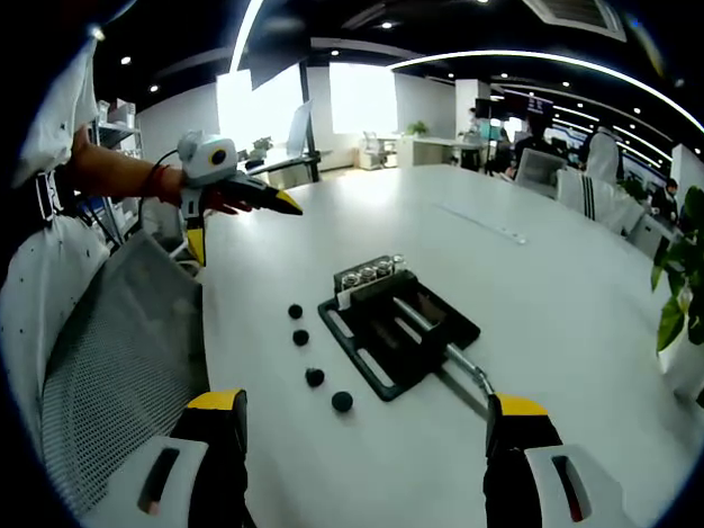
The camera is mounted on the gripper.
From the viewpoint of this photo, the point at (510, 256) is 14.6 in away.
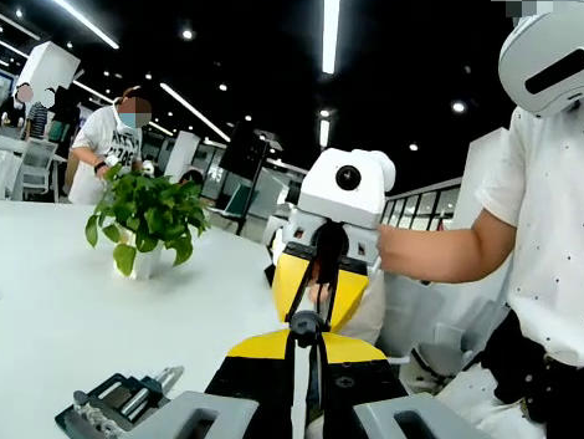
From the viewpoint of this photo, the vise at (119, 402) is 8.3 in away.
